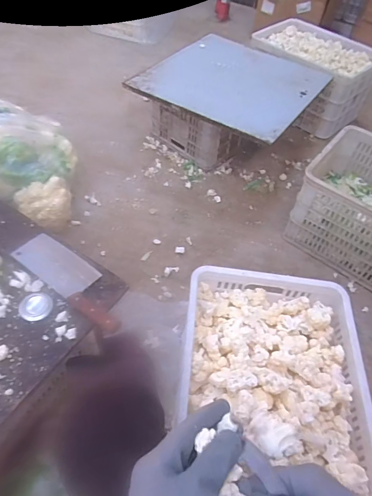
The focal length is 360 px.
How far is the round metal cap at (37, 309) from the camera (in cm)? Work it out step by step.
Edges: (18, 307), (52, 307)
Real span ≈ 6.8 cm
Span in pixels = 52 − 18 = 34 px
Distance = focal length × real span / span in pixels = 360 × 6.8 / 34 = 72.0 cm
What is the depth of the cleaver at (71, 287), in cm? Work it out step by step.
Edges: (21, 246), (119, 327)
Real span ≈ 26.9 cm
Span in pixels = √((119 − 21)² + (327 − 246)²) = 127 px
Distance = focal length × real span / span in pixels = 360 × 26.9 / 127 = 76.3 cm
